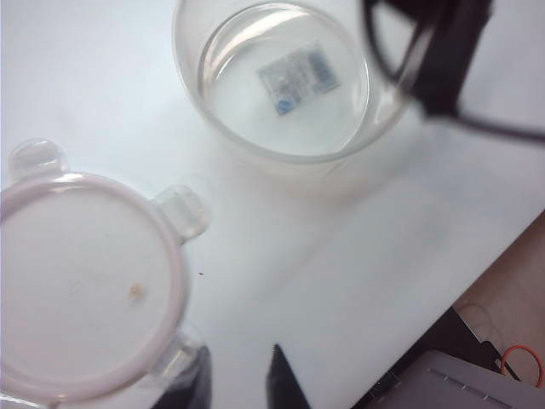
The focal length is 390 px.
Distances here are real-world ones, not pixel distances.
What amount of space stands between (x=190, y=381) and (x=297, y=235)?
222 millimetres

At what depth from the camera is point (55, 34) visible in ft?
0.95

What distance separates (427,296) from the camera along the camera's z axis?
1.019ft

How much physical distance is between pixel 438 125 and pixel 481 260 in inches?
4.58

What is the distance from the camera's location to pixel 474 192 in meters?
0.32

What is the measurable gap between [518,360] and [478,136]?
1028 millimetres

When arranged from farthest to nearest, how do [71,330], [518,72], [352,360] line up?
[518,72] → [352,360] → [71,330]

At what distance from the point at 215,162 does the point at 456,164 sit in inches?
7.79

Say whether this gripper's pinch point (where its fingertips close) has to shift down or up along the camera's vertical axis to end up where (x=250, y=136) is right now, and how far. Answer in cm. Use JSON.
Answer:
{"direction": "up", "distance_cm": 9.2}

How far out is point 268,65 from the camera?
0.31 metres

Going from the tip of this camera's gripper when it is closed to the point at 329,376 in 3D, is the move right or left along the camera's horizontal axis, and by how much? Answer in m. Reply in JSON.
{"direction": "right", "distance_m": 0.047}

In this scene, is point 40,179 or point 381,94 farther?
point 381,94

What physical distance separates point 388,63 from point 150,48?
0.626 ft

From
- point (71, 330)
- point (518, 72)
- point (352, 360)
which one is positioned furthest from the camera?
point (518, 72)

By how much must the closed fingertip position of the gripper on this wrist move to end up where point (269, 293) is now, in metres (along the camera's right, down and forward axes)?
(0.001, 0.029, 0.200)

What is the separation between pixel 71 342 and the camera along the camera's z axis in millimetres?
273

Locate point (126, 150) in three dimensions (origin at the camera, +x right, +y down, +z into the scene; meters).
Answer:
(-0.114, -0.041, 0.290)

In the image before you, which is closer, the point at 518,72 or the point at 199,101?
the point at 199,101

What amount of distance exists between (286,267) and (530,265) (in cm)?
108.0

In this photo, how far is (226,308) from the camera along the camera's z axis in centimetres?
29.0

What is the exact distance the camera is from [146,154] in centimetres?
29.1

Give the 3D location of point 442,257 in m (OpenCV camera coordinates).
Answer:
(0.132, 0.042, 0.315)

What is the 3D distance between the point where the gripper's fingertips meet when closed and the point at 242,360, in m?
0.21

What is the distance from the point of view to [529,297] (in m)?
1.10

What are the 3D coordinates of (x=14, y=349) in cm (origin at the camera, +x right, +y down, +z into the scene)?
(-18.4, 10.0, 26.8)

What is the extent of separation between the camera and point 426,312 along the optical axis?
309mm

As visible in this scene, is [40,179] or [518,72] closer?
[40,179]
